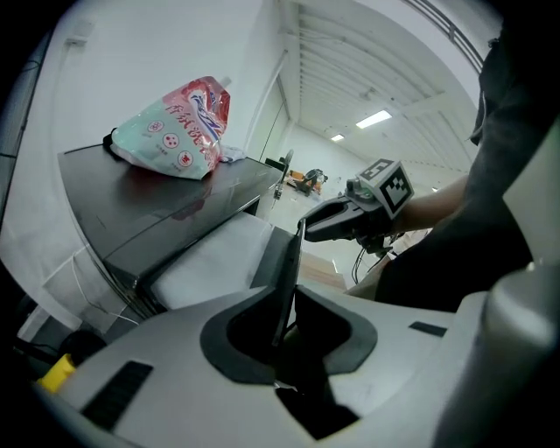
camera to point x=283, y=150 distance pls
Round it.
456 centimetres
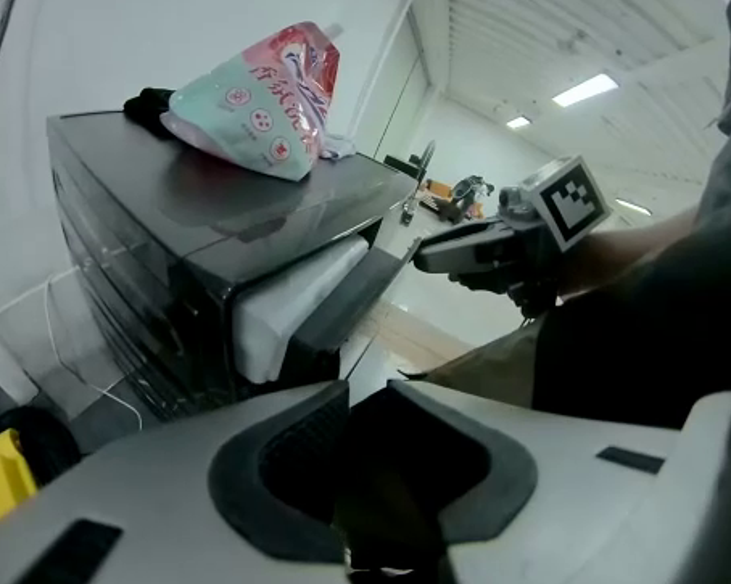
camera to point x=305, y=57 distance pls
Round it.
23 centimetres
